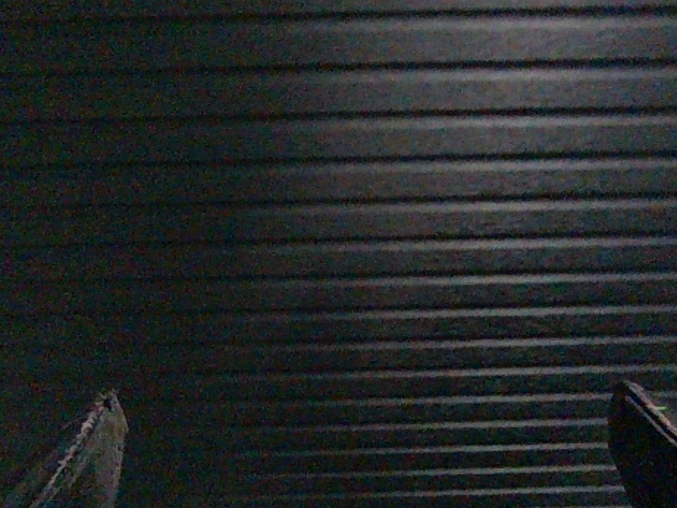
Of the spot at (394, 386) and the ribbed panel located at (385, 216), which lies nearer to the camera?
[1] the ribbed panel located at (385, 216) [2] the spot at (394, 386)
1
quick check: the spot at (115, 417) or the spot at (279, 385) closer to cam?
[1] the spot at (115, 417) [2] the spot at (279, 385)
1
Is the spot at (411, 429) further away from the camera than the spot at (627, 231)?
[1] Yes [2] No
1
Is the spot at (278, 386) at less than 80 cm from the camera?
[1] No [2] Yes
2
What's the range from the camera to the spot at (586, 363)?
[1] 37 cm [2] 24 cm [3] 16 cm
1
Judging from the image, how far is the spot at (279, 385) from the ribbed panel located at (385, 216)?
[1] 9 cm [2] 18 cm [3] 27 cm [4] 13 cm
4
